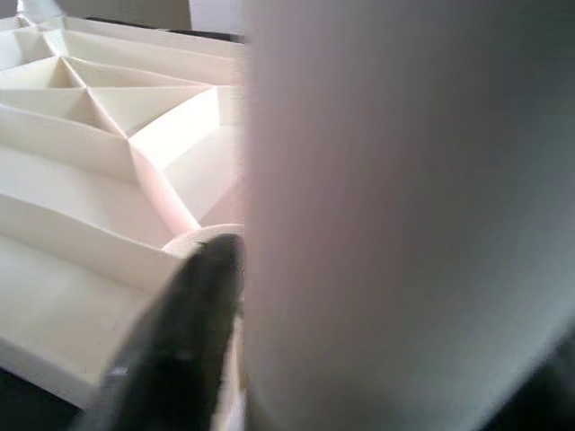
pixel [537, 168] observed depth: 50 millimeters
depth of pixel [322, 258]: 66 millimeters
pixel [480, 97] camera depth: 46 millimeters
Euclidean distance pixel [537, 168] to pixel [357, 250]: 29 millimeters
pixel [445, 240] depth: 56 millimeters
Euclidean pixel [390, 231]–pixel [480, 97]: 23 millimeters
